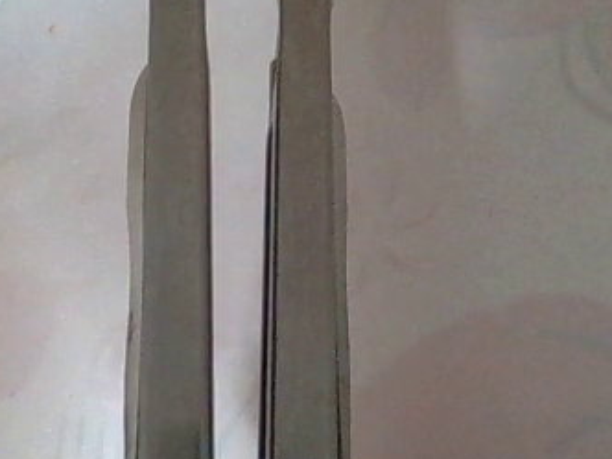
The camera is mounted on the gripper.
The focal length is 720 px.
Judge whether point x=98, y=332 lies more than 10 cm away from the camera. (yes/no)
yes

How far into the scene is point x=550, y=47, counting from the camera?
15.3 cm

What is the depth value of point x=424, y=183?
16.1 cm

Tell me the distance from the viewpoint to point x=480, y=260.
15.6 cm

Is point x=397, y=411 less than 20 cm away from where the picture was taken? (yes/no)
yes

